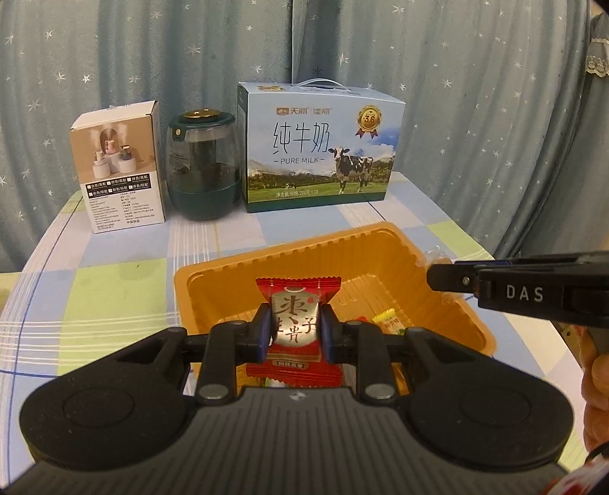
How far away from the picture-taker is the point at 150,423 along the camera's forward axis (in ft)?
0.147

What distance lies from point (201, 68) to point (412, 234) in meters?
0.557

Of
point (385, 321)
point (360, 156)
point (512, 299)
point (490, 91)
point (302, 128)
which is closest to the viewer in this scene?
point (512, 299)

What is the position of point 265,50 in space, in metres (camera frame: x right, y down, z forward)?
(-0.058, -0.353, 0.437)

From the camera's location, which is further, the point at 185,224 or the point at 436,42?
the point at 436,42

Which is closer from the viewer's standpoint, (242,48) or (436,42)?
(242,48)

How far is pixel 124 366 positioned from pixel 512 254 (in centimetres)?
158.3

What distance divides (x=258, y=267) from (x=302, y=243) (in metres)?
0.056

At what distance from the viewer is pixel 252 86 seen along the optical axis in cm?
39.1

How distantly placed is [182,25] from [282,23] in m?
0.228

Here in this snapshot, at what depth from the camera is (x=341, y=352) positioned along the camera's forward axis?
95 mm

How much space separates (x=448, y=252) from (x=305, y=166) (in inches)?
11.05

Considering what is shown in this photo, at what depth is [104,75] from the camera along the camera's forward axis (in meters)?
0.411

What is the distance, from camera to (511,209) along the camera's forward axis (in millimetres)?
920

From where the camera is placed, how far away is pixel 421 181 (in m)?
0.805

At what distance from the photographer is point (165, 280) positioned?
337 millimetres

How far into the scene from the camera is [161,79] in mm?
482

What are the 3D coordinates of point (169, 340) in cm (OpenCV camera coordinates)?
(-4.3, 3.3, 8.5)

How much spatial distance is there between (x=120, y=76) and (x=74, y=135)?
0.238m

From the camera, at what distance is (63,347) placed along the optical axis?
23.0 cm

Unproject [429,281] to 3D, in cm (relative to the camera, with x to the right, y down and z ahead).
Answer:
(9.1, 2.7, 18.0)

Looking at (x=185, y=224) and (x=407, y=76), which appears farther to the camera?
(x=407, y=76)

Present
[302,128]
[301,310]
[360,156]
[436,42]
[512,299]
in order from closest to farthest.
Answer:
[512,299]
[301,310]
[302,128]
[360,156]
[436,42]
